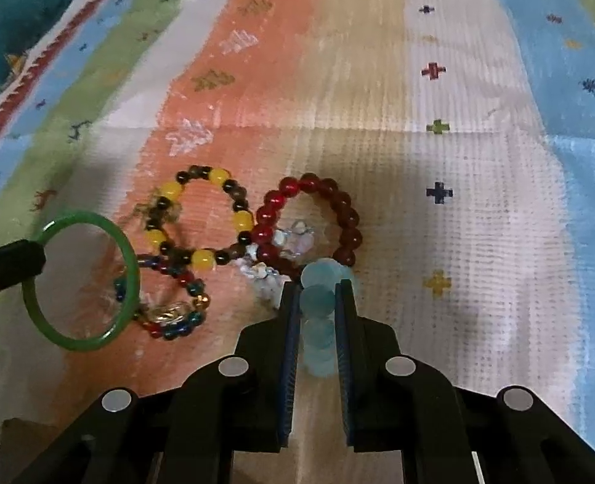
When the surface at (271, 296) and the surface at (287, 20) are compared by camera distance, the farther is the surface at (287, 20).
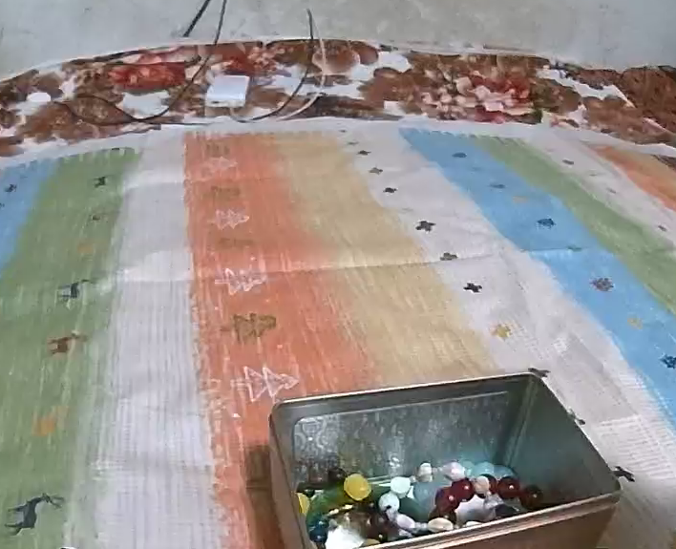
When the surface at (248, 315) and the surface at (642, 240) are compared by camera distance, the farther is the surface at (642, 240).
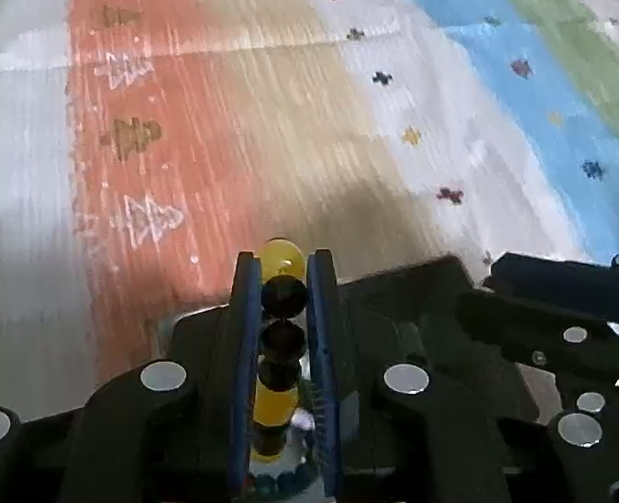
When the surface at (566, 69) and the surface at (60, 114) are compared by camera distance, the farther is the surface at (566, 69).
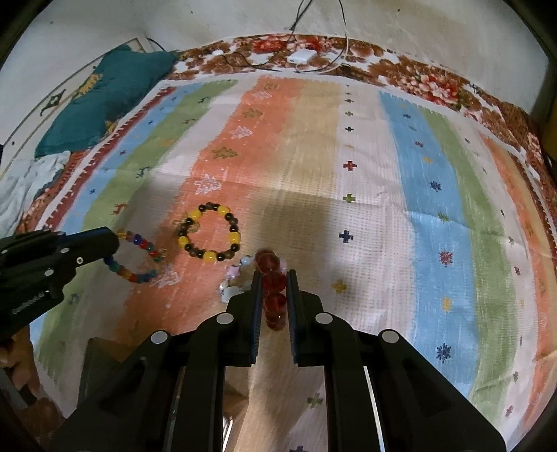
When the surface at (196, 272) and the surface at (119, 107) are compared by camera distance, the farther is the surface at (119, 107).
